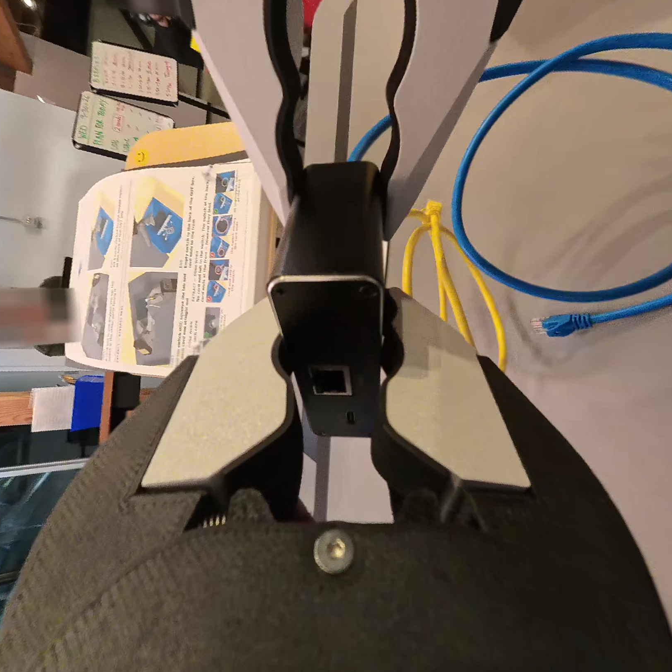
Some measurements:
- Seen from the camera, which is farther off, the point at (x=50, y=509) or the point at (x=91, y=414)?
a. the point at (x=50, y=509)
b. the point at (x=91, y=414)
- a
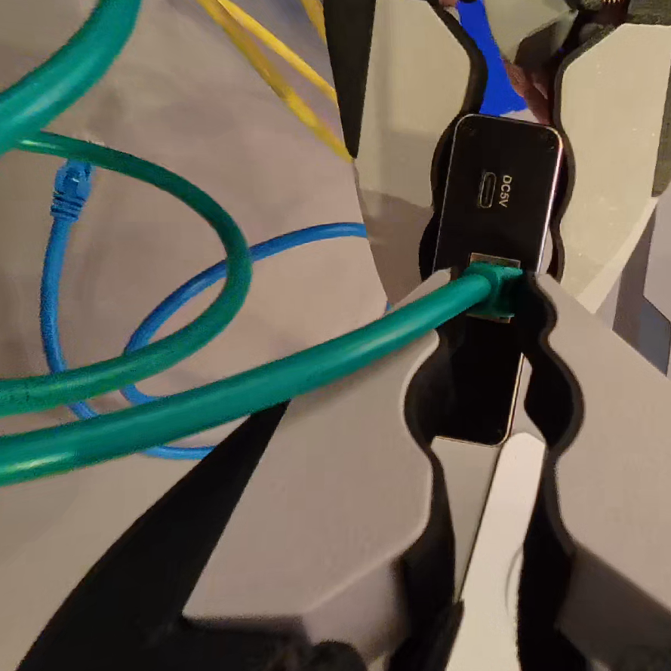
- Seen from the camera, which is farther off, the point at (x=170, y=201) or the point at (x=404, y=398)?
a. the point at (x=404, y=398)
b. the point at (x=170, y=201)
- b
